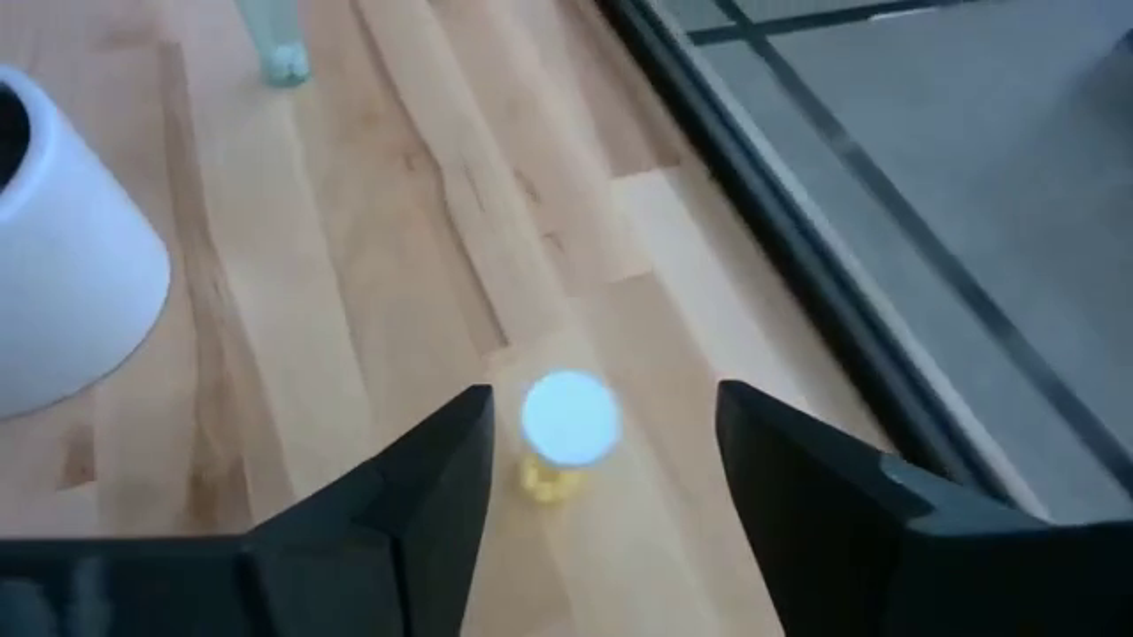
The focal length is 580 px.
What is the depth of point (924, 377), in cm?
23.0
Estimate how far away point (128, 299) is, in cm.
20.5
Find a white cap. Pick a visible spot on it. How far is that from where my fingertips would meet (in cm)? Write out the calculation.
Where the fingertips would meet: at (619, 413), depth ≈ 10.9 cm
White cap: at (569, 414), depth ≈ 15.6 cm
Forward = object depth - fingertip depth = 15.6 - 10.9 = 4.7 cm
Right of the fingertips ≈ -0.9 cm
Down from the fingertips ≈ 0.9 cm
Distance = √(forward² + right² + down²) = √(4.7² + (-0.9)² + 0.9²) = 4.9 cm
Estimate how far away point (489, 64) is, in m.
0.318
